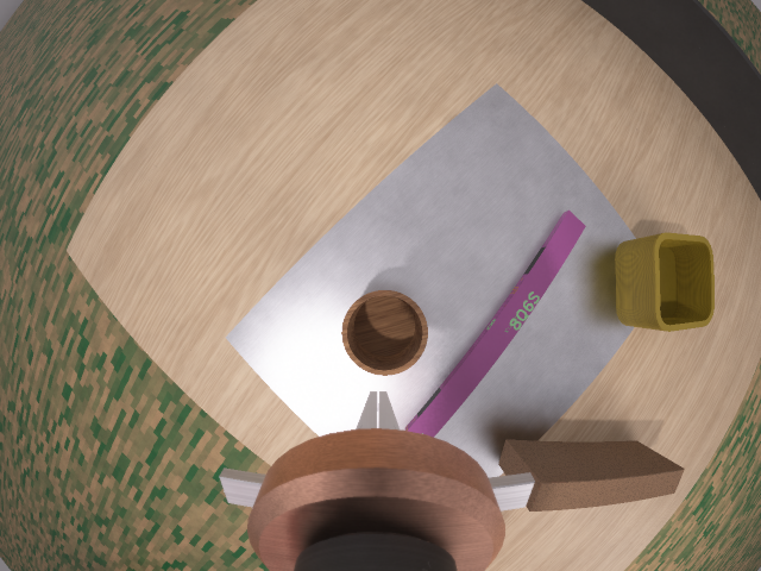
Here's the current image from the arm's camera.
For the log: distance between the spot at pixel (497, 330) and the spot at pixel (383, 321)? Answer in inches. 4.5 inches
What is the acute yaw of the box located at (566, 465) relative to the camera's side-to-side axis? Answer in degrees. 10 degrees
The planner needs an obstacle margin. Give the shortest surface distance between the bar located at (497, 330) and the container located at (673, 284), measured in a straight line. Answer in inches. 2.3 inches
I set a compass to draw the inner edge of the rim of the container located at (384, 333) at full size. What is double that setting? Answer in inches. 2.4 inches
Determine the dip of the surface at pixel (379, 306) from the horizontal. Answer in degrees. 0 degrees
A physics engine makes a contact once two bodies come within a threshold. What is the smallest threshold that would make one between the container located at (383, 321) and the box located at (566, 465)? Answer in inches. 6.0 inches
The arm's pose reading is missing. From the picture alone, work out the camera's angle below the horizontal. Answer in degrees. 89 degrees
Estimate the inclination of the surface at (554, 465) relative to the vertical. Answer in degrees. 0 degrees
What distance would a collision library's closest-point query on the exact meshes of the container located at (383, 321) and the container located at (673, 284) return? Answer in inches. 9.3 inches
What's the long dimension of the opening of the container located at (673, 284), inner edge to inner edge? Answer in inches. 3.9 inches
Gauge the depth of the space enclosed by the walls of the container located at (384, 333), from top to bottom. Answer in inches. 2.3 inches
